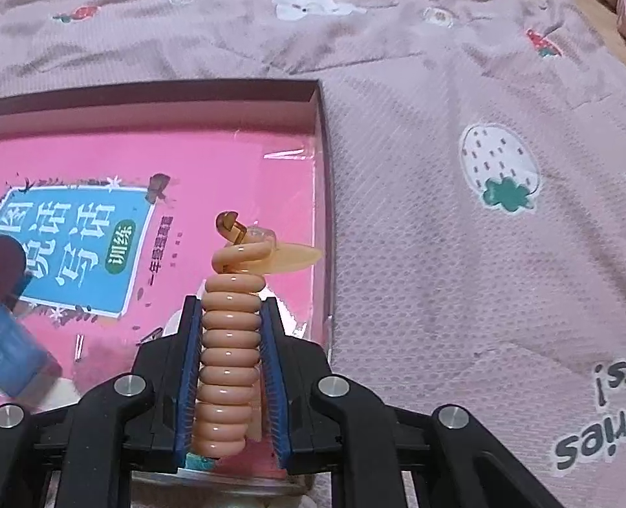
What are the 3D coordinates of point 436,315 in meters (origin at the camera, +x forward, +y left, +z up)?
(0.185, -0.060, -0.030)

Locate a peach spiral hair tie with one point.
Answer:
(229, 356)

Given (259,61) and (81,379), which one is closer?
(81,379)

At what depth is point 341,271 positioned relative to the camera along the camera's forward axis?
0.196m

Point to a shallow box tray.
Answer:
(321,188)

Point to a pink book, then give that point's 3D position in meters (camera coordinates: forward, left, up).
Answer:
[233, 188], at (0.231, 0.047, 0.039)

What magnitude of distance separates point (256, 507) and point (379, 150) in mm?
201

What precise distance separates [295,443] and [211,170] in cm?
19.9

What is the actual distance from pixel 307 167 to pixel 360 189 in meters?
0.041

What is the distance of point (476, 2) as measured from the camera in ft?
1.281

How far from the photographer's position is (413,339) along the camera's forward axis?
0.588ft

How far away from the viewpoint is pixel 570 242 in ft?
0.673

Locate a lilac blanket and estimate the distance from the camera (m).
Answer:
(459, 97), 0.270 m

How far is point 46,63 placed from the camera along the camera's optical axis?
0.286m

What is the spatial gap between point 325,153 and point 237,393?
0.139m

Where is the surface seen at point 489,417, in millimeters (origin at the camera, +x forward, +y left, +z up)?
(161, -85, -76)

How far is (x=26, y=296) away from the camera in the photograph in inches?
7.15

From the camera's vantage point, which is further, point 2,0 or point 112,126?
point 2,0

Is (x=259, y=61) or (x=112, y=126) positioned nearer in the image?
(x=112, y=126)

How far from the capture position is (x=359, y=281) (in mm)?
194

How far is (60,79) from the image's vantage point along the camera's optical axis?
0.276 m
